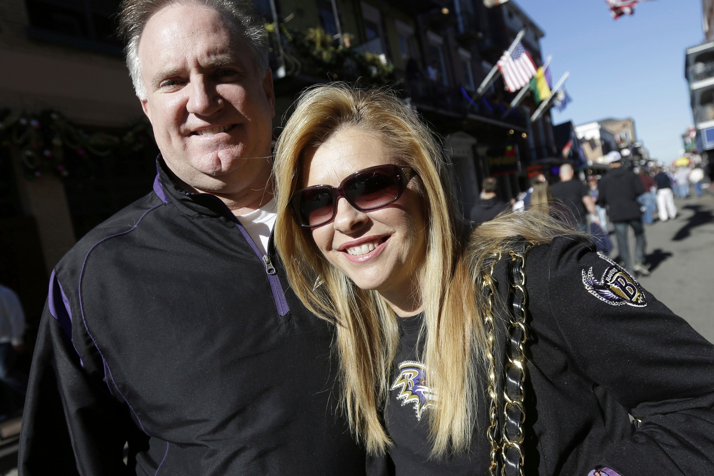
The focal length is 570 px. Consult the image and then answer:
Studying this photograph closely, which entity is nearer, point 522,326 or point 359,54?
point 522,326

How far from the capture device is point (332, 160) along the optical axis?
59.6 inches

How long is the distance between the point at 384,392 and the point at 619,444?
0.58m

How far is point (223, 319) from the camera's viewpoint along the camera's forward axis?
1520 mm

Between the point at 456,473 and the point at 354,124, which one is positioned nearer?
the point at 456,473

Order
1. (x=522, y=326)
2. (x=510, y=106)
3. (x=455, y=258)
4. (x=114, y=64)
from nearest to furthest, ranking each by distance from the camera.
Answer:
(x=522, y=326) → (x=455, y=258) → (x=114, y=64) → (x=510, y=106)

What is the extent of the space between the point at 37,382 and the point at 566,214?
164 cm

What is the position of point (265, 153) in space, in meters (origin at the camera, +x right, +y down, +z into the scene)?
(-0.30, -0.27, 1.89)

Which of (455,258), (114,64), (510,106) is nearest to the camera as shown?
(455,258)

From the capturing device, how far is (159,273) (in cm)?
160

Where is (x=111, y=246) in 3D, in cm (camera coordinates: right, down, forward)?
(-71, 3, 166)

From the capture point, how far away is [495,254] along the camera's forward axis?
1.31m

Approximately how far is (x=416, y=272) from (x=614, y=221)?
29.3ft

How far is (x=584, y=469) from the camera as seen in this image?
1165 millimetres

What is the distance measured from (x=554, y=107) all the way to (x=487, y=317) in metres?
29.4

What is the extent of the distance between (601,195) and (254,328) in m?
9.19

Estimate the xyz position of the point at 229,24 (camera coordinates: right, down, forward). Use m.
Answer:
(-0.41, -0.68, 1.88)

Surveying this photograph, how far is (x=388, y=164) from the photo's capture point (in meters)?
1.47

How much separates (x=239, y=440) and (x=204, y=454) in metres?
0.12

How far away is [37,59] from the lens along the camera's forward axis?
8.12 meters

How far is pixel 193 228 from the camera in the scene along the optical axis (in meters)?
1.69

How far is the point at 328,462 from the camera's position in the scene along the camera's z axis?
4.79 ft

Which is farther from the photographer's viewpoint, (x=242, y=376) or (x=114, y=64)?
(x=114, y=64)
